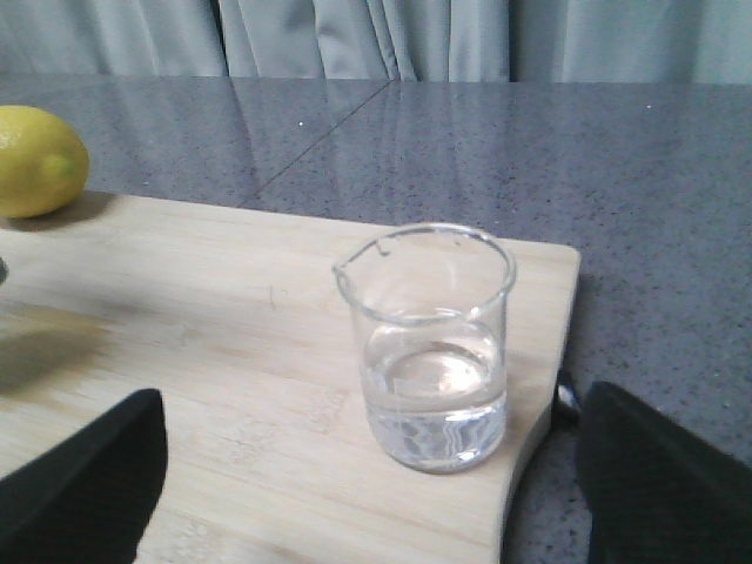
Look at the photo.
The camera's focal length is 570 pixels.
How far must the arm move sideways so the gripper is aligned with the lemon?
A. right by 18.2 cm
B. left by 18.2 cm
B.
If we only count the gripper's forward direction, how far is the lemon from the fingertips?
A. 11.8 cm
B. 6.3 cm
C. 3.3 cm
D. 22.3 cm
D.
